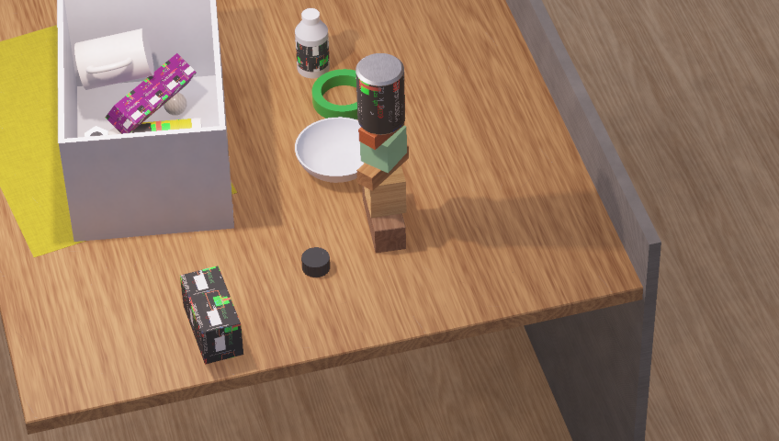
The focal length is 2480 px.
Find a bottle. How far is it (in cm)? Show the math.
Pixel: (311, 45)
Edges: (296, 43), (328, 42)
Size in the image = sqrt((328 - 296)^2 + (43 - 42)^2) = 32 px
Actual size ≈ 5.5 cm
Depth = focal length * actual size / size in the image = 2480 * 5.5 / 32 = 426.2 cm
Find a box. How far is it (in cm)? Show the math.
Pixel: (151, 95)
Edges: (140, 82), (160, 106)
Size in the image = sqrt((160 - 140)^2 + (106 - 82)^2) = 31 px
Actual size ≈ 5.0 cm
Depth = focal length * actual size / size in the image = 2480 * 5.0 / 31 = 400.0 cm
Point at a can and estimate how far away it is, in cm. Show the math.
Pixel: (380, 94)
Edges: (379, 53), (382, 134)
Size in the image = sqrt((382 - 379)^2 + (134 - 53)^2) = 81 px
Actual size ≈ 12.5 cm
Depth = focal length * actual size / size in the image = 2480 * 12.5 / 81 = 382.7 cm
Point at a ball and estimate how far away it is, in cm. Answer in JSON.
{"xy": [175, 105], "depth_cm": 418.8}
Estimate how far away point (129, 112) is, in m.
4.065
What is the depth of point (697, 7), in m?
5.466
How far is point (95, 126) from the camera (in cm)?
409.1
